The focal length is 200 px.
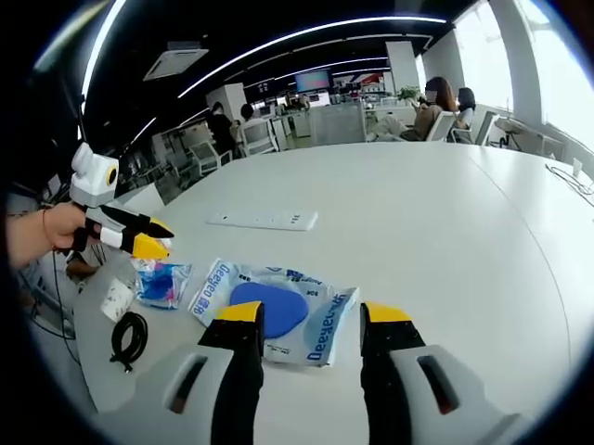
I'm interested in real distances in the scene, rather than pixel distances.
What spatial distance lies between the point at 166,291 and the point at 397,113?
322.1 cm

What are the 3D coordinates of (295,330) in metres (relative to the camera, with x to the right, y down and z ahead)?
(-0.012, 0.127, 0.191)

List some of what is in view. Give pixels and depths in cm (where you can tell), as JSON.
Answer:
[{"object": "power strip", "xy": [263, 221], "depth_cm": 42.1}, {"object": "pad packet", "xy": [273, 310], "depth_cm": 21.7}, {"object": "white tag", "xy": [116, 297]}, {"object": "small packet", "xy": [162, 281], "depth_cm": 27.9}, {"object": "coiled black cable", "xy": [130, 336]}]

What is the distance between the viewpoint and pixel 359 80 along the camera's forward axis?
4564 mm

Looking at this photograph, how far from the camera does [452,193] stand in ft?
1.142

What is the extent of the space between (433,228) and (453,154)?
475mm

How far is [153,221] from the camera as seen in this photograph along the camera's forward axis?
0.795 ft

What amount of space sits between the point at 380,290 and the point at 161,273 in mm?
352

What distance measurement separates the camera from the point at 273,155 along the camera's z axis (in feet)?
3.144

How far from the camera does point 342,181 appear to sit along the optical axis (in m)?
0.505

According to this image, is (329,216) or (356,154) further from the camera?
(356,154)

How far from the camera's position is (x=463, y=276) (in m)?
0.190

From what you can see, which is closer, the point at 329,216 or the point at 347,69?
the point at 329,216

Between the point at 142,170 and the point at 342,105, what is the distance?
17.837 ft

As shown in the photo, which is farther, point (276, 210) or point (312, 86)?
point (312, 86)

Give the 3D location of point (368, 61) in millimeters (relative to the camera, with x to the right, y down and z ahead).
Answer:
(1817, -4522, 4151)

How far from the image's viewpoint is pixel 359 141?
1391mm

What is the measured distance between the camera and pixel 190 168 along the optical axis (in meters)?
3.960
